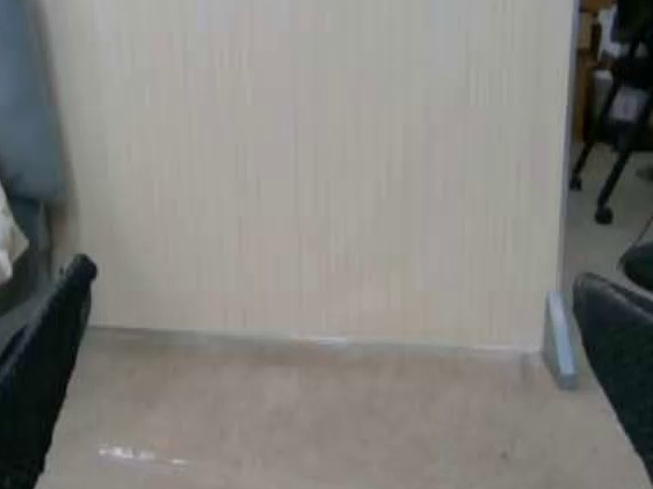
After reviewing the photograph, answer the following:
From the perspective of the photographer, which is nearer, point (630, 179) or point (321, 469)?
point (321, 469)

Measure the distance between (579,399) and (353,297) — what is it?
1.543 feet

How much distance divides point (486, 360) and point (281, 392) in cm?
43.2

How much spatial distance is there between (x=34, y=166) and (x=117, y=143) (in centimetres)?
18.3

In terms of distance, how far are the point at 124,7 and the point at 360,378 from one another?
0.776 m

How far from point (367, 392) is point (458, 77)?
0.496m

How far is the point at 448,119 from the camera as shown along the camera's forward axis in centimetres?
115.9

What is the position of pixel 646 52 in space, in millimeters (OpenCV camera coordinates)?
(1157, -518, 2150)

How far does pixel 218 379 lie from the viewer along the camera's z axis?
1.149m

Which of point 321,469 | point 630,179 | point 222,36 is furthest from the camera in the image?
point 630,179

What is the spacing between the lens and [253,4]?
117.9 cm

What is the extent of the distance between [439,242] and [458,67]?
26.4cm

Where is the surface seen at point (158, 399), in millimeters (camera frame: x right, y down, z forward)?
(-333, 230, 1091)

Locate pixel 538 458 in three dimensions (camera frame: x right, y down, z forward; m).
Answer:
(0.340, 0.258, 0.911)

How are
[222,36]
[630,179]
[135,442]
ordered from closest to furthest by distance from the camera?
1. [135,442]
2. [222,36]
3. [630,179]

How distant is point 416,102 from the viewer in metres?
1.162

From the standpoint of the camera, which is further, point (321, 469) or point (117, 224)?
point (117, 224)

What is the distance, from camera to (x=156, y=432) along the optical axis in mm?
989

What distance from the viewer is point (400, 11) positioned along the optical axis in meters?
1.139

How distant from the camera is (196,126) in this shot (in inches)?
48.91

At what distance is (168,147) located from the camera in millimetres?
1261

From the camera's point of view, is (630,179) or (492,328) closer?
(492,328)

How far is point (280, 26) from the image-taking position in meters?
1.178
